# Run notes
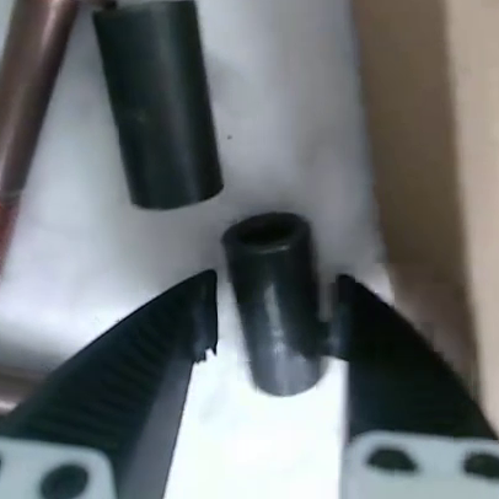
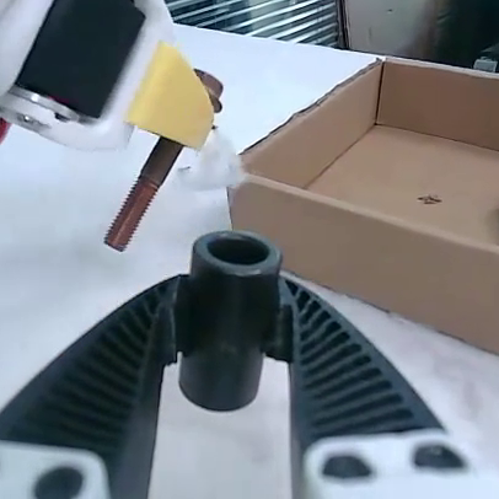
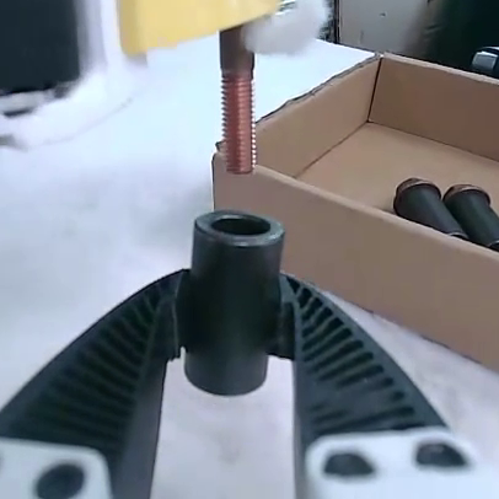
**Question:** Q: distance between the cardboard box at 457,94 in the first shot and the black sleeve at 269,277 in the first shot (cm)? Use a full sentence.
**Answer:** Going straight from the cardboard box at 457,94 in the first shot to the black sleeve at 269,277 in the first shot covers 5.1 cm.

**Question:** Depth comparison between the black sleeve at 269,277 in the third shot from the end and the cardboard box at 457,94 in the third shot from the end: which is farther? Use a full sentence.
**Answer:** Of the black sleeve at 269,277 in the third shot from the end and the cardboard box at 457,94 in the third shot from the end, the one with the larger depth is the black sleeve.

